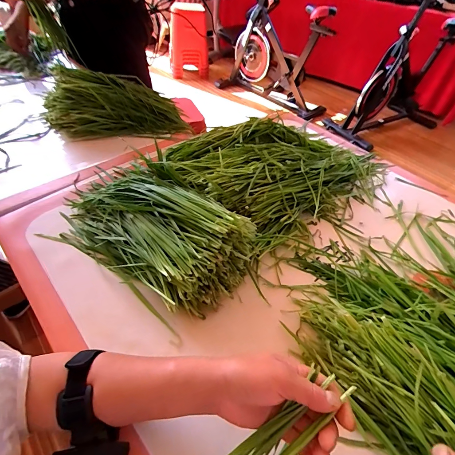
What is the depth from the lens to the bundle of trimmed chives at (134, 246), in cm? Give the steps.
Opposite edges: (76, 189), (228, 295)
Real size across the view ≈ 29.3 cm
Size in pixels = √((228 - 76)² + (295 - 189)²) = 185 px
Focal length ≈ 290 px
Distance = focal length · real size / size in pixels = 290 · 29.3 / 185 = 45.9 cm
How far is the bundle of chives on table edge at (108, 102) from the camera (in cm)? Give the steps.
Opposite edges: (43, 103), (192, 129)
Real size across the view ≈ 37.3 cm
Size in pixels = √((192 - 43)² + (129 - 103)²) = 151 px
Distance = focal length · real size / size in pixels = 290 · 37.3 / 151 = 71.6 cm
